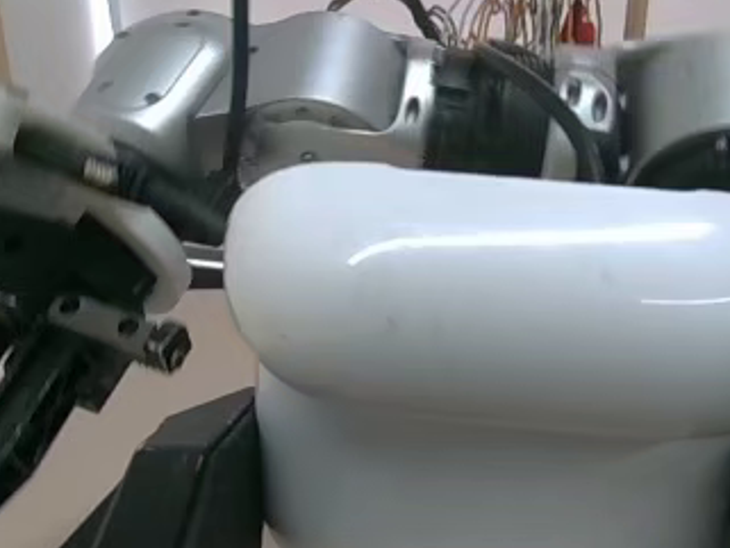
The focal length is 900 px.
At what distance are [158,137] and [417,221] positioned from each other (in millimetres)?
220

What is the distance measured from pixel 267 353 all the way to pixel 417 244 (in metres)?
0.016

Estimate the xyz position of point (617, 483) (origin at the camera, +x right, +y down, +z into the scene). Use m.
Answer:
(0.025, 0.020, 0.086)

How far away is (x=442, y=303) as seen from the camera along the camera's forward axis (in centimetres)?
7.4

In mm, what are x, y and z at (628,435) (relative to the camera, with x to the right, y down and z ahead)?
(24, 15, 80)

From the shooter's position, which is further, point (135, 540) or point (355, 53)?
point (355, 53)

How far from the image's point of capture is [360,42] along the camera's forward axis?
11.83 inches

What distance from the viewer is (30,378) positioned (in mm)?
257

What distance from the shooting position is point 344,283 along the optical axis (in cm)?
7.5

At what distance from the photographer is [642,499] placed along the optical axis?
0.086 m

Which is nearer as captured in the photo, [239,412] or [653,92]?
[239,412]

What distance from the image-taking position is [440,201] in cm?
7.8

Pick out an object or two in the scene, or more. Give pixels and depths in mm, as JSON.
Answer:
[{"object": "case", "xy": [533, 380], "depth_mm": 75}]

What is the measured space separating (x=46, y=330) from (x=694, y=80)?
212mm

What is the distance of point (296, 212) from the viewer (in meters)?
0.078

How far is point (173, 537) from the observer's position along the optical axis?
0.228 ft

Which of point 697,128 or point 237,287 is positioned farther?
point 697,128

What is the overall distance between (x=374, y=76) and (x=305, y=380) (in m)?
0.229
